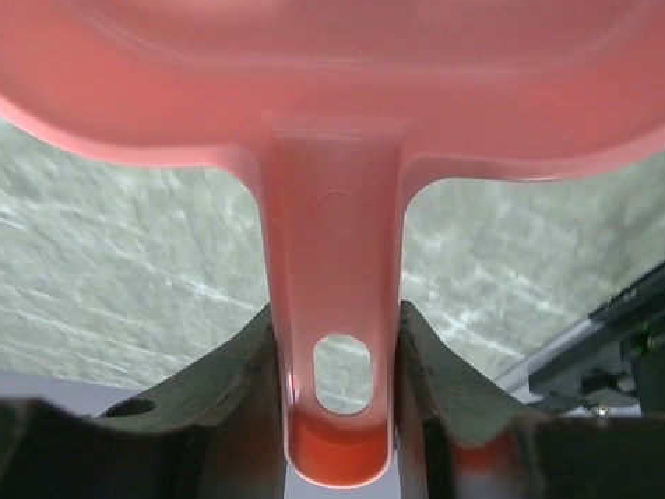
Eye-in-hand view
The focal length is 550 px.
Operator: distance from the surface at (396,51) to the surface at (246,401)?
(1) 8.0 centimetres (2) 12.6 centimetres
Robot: (1) 8.0 centimetres
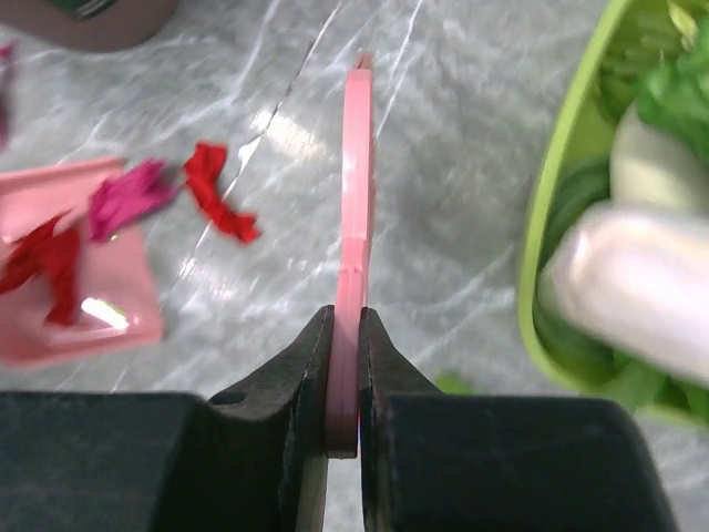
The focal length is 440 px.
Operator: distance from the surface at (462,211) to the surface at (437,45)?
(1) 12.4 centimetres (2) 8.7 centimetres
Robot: (1) 12.4 centimetres
